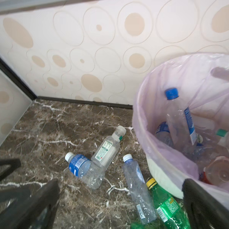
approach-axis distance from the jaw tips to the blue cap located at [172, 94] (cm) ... 25
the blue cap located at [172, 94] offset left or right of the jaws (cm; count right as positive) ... 14
